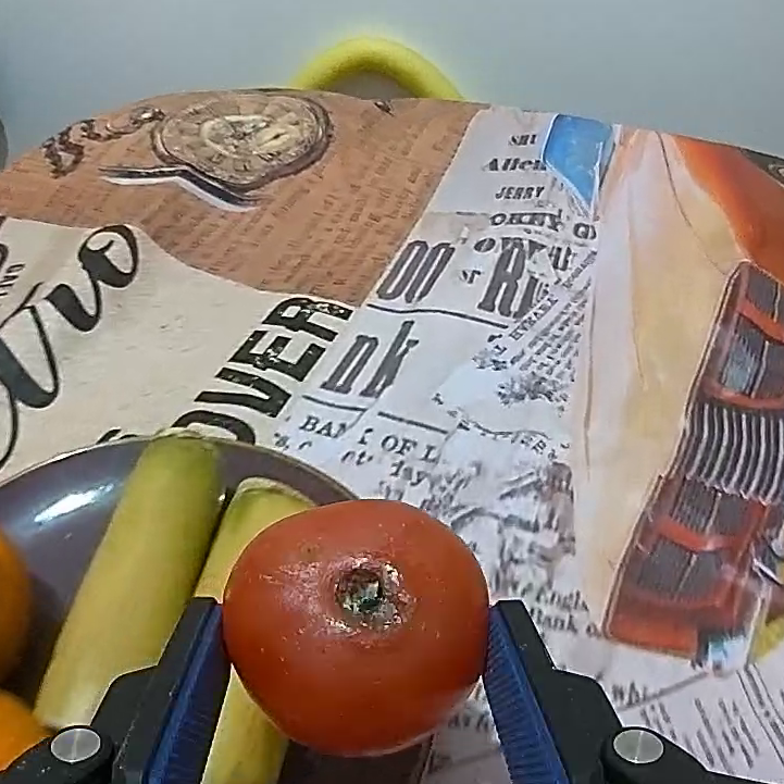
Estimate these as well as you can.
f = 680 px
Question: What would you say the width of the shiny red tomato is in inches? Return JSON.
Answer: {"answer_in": 1.8}

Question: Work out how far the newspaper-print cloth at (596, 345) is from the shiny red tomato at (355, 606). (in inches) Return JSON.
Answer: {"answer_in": 9.5}

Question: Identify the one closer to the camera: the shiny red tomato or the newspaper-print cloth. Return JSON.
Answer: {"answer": "shiny red tomato"}

